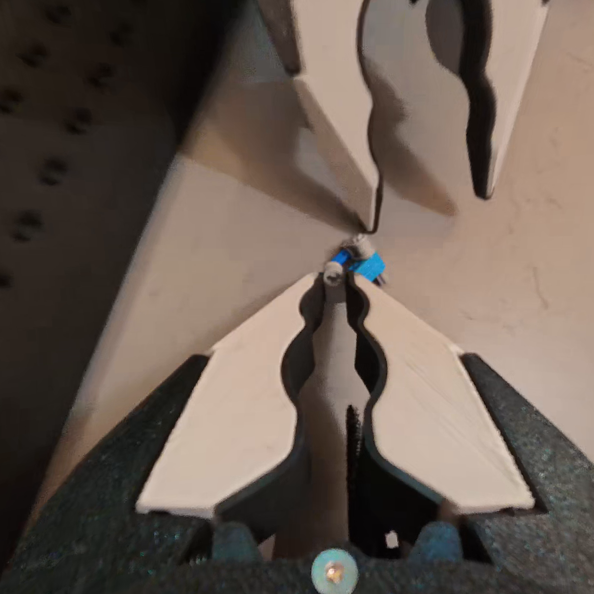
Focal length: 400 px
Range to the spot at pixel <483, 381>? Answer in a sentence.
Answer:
It's roughly 8.2 cm from the lens.
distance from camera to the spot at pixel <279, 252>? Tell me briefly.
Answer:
Close to 16.7 cm.
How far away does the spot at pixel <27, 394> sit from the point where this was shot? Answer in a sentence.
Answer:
I'd estimate 13.1 cm.
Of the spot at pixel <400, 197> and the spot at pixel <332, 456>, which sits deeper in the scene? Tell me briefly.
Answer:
the spot at pixel <400, 197>
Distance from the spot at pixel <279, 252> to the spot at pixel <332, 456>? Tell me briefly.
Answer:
Around 8.3 cm, point to point.
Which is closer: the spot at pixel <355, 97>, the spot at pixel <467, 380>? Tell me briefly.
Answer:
The spot at pixel <467, 380>, it seems.
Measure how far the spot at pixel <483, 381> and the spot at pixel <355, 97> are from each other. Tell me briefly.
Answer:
roughly 9.9 cm
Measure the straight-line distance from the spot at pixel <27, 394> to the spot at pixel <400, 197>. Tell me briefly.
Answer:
Around 15.7 cm, point to point.
